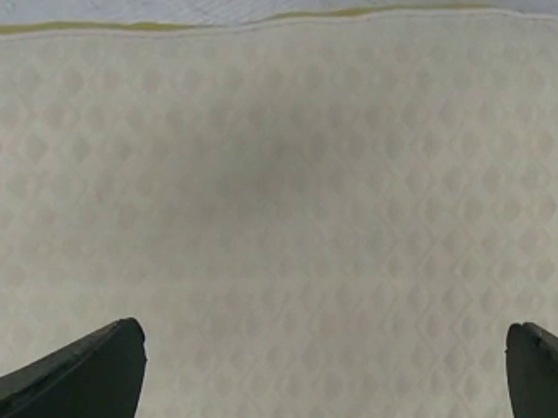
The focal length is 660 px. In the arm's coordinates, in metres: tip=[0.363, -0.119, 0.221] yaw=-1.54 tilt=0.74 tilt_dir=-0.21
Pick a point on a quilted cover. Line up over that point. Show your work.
Quilted cover: at (325, 205)
Going straight down, the gripper lands at: (276, 245)
Gap right in the image ≈ 0.020 m
Gap up in the image ≈ 0.016 m
Image right, in the arm's axes = (cos(yaw), sin(yaw)) = (cos(-1.54), sin(-1.54)) = (0.031, -1.000)
Image up, in the arm's axes = (-sin(yaw), cos(yaw)) = (1.000, 0.031)
Move = gap right × image right + gap up × image up = 0.020 × (0.031, -1.000) + 0.016 × (1.000, 0.031) = (0.017, -0.020) m
Target = tip + move = (0.363, -0.119) + (0.017, -0.020) = (0.380, -0.139) m
Distance to move = √(0.017² + (-0.020)²) = 0.026 m
Lined up before the move (within 0.02 m)? 0.026 ≥ 0.02, so no
